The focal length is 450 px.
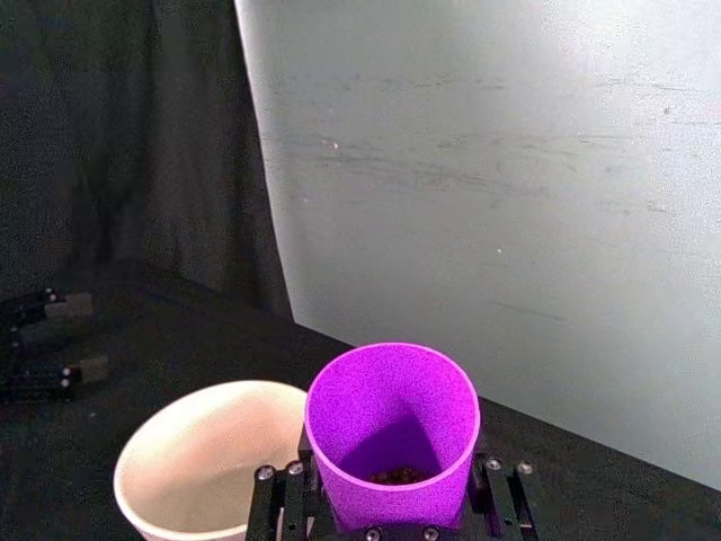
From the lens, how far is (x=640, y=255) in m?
0.575

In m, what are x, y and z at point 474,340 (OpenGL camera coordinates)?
(0.201, -0.122, -0.774)

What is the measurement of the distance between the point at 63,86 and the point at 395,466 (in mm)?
810

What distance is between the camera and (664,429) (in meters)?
0.633

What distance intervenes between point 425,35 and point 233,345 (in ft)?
1.694

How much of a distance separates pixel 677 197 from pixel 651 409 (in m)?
0.309

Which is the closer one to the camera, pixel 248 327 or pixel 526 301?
pixel 248 327

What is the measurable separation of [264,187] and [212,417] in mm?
580

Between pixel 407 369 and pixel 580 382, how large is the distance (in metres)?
0.636

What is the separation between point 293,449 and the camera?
1.101 feet

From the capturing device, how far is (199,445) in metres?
0.328

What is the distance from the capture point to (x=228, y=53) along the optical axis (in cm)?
77.7

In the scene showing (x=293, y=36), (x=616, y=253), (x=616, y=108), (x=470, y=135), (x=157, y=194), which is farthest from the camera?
(x=157, y=194)

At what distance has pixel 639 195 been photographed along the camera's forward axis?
1.817 ft

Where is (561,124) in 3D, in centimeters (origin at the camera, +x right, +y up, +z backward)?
(26.6, 19.3, -58.0)

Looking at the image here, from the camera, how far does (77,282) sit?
728 millimetres

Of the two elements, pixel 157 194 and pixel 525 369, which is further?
pixel 157 194

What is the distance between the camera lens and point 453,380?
0.481 ft

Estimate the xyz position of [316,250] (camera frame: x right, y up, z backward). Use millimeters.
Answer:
(-92, 43, -938)

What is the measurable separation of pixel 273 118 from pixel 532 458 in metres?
0.768

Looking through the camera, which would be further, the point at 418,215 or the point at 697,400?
the point at 418,215

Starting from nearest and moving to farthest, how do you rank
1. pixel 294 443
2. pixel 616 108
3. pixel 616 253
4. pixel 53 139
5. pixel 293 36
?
pixel 294 443, pixel 616 108, pixel 616 253, pixel 53 139, pixel 293 36

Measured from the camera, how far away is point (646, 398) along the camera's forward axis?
63.3 centimetres
